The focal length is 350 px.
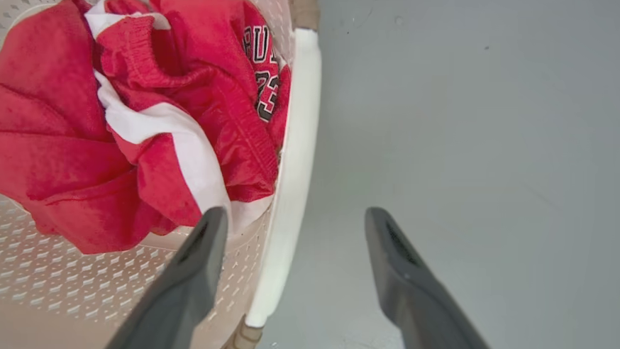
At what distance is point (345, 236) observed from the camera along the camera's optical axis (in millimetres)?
303

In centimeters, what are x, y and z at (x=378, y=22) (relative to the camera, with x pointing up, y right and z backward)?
(11.9, 5.3, -28.6)

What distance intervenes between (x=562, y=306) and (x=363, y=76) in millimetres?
257

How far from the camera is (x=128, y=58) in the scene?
0.22 metres

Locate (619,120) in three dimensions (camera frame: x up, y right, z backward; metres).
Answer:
(0.042, 0.242, -0.285)

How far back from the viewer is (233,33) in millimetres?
234

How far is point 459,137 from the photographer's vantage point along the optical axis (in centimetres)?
29.2

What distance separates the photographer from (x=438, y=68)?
0.943 ft

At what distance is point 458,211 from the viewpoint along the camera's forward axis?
297 mm

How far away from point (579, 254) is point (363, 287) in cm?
18.0

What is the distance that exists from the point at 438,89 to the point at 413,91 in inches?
0.76

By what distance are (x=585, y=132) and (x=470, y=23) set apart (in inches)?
4.92

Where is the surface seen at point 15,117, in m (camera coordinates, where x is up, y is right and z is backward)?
(0.035, -0.179, -0.203)

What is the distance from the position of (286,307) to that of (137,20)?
25.2 centimetres

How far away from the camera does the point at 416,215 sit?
0.30m

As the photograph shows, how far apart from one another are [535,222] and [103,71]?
34.5cm

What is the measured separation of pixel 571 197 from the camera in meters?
0.29

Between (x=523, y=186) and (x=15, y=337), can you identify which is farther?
(x=523, y=186)

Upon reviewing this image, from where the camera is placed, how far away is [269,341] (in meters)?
0.31

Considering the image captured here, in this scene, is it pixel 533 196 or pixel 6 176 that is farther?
pixel 533 196
